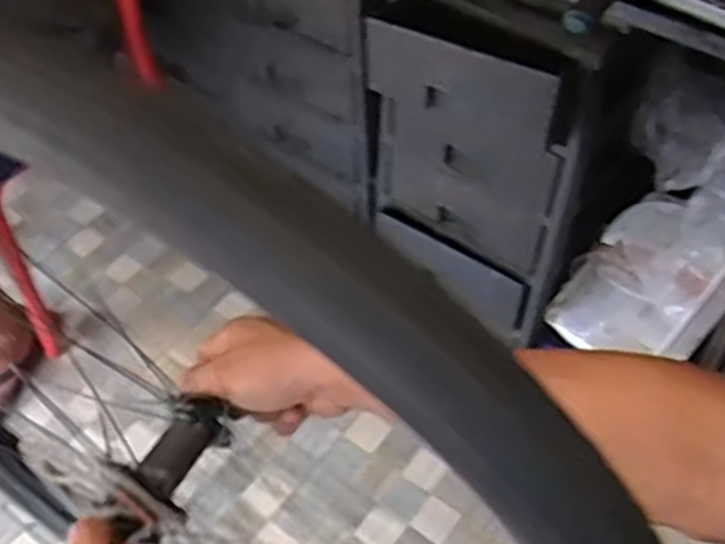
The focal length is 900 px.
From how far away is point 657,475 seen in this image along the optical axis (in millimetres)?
445

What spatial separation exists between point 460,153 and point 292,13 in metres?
0.354

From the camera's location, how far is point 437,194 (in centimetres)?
155.6

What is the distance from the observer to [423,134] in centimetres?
148.1

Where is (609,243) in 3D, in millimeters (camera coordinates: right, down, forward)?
(435, -53, 1562)

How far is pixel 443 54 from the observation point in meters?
1.240

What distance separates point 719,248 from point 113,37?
1114 mm

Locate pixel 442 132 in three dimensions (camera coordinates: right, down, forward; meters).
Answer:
(0.129, -0.225, 1.420)

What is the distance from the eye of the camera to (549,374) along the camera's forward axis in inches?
18.53

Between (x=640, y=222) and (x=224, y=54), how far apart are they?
81.8 cm

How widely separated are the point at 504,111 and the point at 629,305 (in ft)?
1.574

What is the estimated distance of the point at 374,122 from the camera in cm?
148.3

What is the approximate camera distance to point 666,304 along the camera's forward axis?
1513mm

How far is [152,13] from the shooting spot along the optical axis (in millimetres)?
1763

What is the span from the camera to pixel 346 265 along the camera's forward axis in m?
0.303

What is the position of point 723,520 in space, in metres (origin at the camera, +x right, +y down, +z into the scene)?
(0.173, 0.118, 0.435)
